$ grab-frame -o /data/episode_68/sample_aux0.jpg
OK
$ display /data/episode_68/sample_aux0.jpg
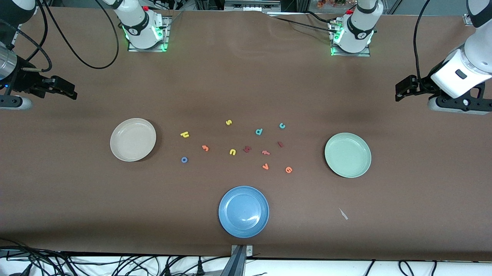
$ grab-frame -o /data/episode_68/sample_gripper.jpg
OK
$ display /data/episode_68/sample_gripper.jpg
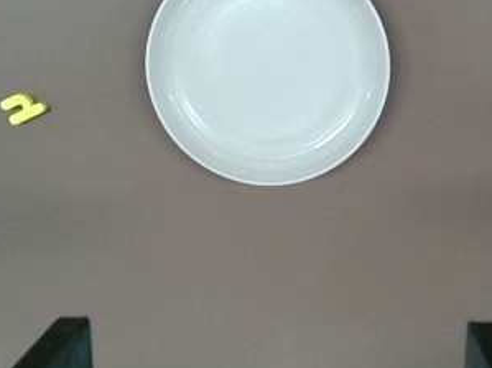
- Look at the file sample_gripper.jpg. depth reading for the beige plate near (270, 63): 0.531 m.
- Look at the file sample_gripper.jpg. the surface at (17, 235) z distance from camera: 0.621 m.
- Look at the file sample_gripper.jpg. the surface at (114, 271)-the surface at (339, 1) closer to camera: The surface at (339, 1).
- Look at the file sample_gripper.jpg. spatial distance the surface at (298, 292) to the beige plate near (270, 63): 0.216 m.
